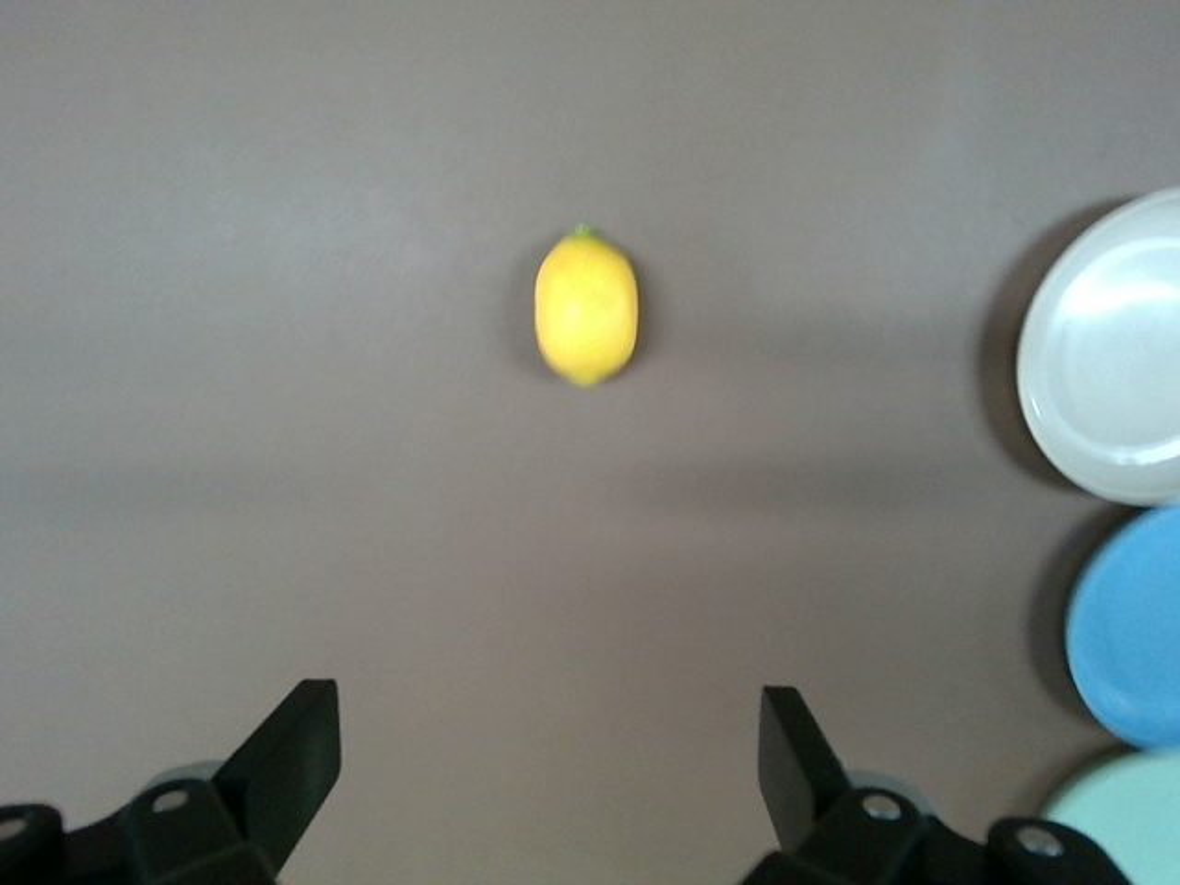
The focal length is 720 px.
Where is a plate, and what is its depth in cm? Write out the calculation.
Pixel: (1099, 336)
Edge pixels: (1098, 222), (1098, 495)
Apparent size = 495 - 222 = 273 px
Physical size ~ 17.8 cm
Distance = focal length * physical size / apparent size = 720 * 17.8 / 273 = 46.9 cm
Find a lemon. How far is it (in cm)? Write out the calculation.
Pixel: (587, 294)
Edge pixels: (586, 227), (586, 384)
Apparent size = 384 - 227 = 157 px
Physical size ~ 9.4 cm
Distance = focal length * physical size / apparent size = 720 * 9.4 / 157 = 43.1 cm
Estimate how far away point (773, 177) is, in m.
0.447
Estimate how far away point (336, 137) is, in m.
0.438
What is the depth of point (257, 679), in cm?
51.7
